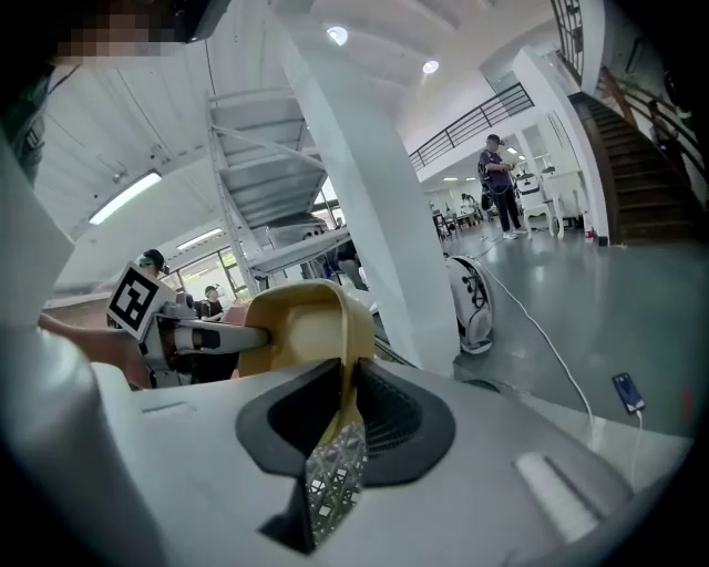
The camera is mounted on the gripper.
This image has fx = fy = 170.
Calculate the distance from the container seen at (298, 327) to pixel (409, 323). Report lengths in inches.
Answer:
about 18.2 in
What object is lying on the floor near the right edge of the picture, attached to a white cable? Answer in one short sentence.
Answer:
It is a smartphone.
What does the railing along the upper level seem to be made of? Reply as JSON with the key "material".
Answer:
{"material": "metal"}
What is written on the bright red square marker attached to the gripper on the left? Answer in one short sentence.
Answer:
The square marker on the left is black and white, not red, and it shows a blocky pattern rather than writing.
